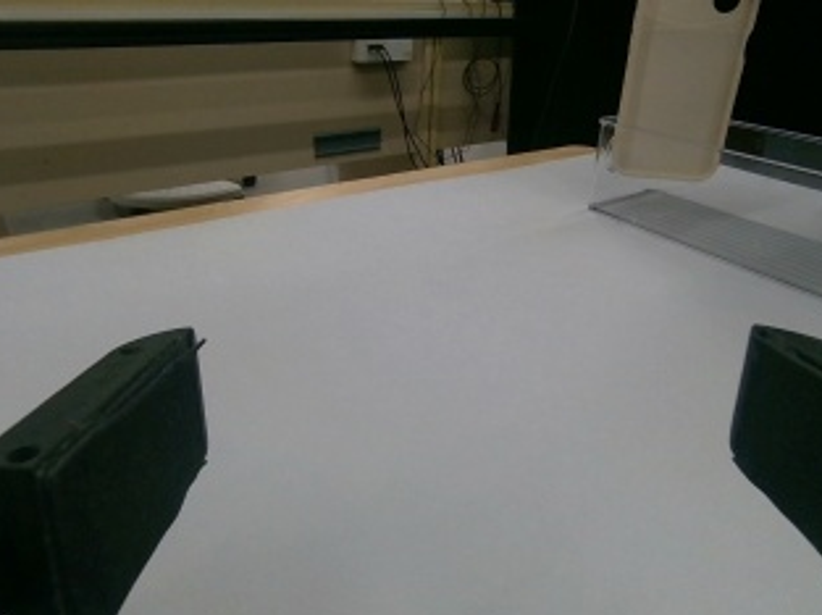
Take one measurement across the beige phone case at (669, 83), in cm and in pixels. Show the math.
Actual size ≈ 7.7 cm
Endpoints: (627, 76), (733, 94)
Size in pixels = √((733 - 627)² + (94 - 76)²) = 108 px
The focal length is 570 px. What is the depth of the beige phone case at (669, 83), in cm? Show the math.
Depth = focal length × actual size / size in pixels = 570 × 7.7 / 108 = 40.6 cm
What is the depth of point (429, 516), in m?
0.20
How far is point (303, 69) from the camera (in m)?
1.45
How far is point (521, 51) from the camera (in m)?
1.54
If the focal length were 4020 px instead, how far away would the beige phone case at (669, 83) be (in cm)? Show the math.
Depth = focal length × actual size / size in pixels = 4020 × 7.7 / 108 = 286.6 cm
